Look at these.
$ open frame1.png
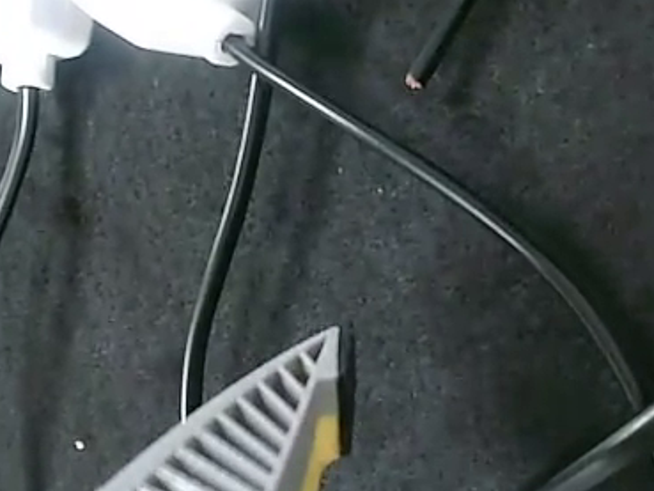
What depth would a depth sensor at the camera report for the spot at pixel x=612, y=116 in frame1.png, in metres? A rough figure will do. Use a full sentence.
The scene depth at the spot at pixel x=612, y=116 in frame1.png is 0.13 metres.

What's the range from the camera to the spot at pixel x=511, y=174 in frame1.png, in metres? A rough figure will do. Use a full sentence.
Looking through the camera, the spot at pixel x=511, y=174 in frame1.png is about 0.14 metres away.

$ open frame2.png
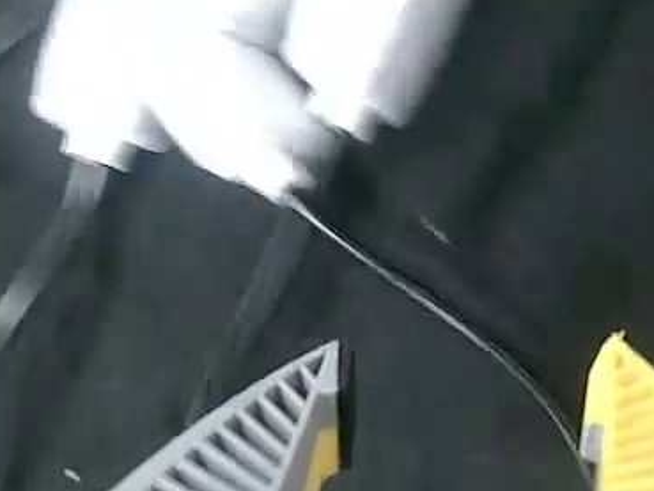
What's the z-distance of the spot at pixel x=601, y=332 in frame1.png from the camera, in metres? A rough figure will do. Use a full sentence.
The estimated depth of the spot at pixel x=601, y=332 in frame1.png from the camera is 0.13 metres.

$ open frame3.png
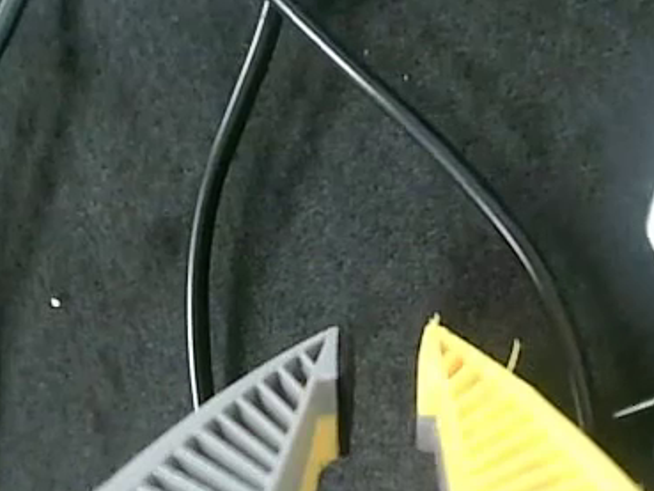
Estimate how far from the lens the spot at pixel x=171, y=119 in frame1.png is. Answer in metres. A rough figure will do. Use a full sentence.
The spot at pixel x=171, y=119 in frame1.png has a depth from the camera of 0.18 metres.

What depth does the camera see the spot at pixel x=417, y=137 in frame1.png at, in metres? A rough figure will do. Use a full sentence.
The camera is separated from the spot at pixel x=417, y=137 in frame1.png by 0.15 metres.

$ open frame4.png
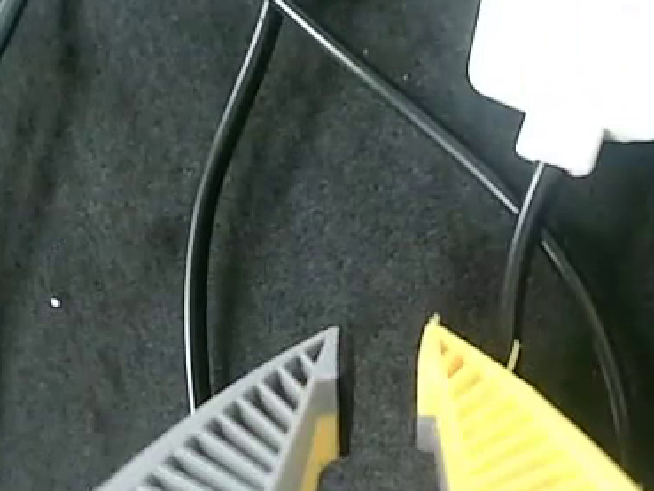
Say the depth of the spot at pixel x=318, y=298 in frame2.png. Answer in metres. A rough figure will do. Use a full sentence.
The depth of the spot at pixel x=318, y=298 in frame2.png is 0.19 metres.

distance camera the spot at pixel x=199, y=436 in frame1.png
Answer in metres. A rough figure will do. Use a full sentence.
Along the camera's viewing axis, the spot at pixel x=199, y=436 in frame1.png is 0.10 metres out.

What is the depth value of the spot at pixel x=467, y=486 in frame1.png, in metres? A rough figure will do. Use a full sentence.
The camera sees the spot at pixel x=467, y=486 in frame1.png at a depth of 0.14 metres.

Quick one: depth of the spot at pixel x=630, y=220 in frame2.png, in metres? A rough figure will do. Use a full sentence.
From where the picture was taken, the spot at pixel x=630, y=220 in frame2.png is about 0.16 metres away.

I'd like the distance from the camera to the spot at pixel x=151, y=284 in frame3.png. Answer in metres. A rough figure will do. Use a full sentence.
The scene depth at the spot at pixel x=151, y=284 in frame3.png is 0.17 metres.

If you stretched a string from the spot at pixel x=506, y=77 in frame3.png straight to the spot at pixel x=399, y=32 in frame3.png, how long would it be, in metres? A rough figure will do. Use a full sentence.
Measured point to point, the spot at pixel x=506, y=77 in frame3.png and the spot at pixel x=399, y=32 in frame3.png are 0.02 metres apart.

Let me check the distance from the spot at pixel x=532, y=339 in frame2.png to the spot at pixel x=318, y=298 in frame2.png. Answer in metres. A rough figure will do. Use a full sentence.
The distance of the spot at pixel x=532, y=339 in frame2.png from the spot at pixel x=318, y=298 in frame2.png is about 0.05 metres.

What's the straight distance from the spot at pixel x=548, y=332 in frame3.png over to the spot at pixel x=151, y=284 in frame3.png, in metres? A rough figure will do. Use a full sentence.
The Euclidean distance from the spot at pixel x=548, y=332 in frame3.png to the spot at pixel x=151, y=284 in frame3.png measures 0.08 metres.

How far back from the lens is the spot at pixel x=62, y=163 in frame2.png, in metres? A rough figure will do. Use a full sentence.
From where the picture was taken, the spot at pixel x=62, y=163 in frame2.png is about 0.22 metres away.

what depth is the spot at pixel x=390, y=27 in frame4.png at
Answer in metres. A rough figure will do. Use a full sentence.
The camera is separated from the spot at pixel x=390, y=27 in frame4.png by 0.15 metres.

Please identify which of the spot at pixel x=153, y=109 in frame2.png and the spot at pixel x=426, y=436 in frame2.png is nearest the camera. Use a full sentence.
Of the spot at pixel x=153, y=109 in frame2.png and the spot at pixel x=426, y=436 in frame2.png, the shallower in depth is the spot at pixel x=426, y=436 in frame2.png.

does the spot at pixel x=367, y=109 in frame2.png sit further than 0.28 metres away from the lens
no

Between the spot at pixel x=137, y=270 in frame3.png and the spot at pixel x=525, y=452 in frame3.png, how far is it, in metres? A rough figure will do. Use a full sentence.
The spot at pixel x=525, y=452 in frame3.png and the spot at pixel x=137, y=270 in frame3.png are 0.10 metres apart.

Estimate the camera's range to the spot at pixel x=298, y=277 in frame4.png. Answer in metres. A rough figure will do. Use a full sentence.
Looking through the camera, the spot at pixel x=298, y=277 in frame4.png is about 0.16 metres away.

